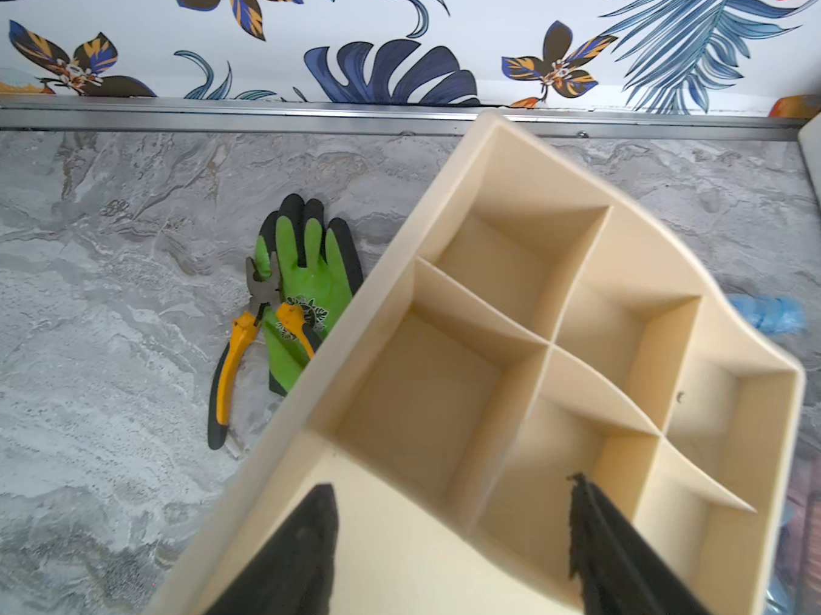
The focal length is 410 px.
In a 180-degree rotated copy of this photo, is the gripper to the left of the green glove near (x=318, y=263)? yes
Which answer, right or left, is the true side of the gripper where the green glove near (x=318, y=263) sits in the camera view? left
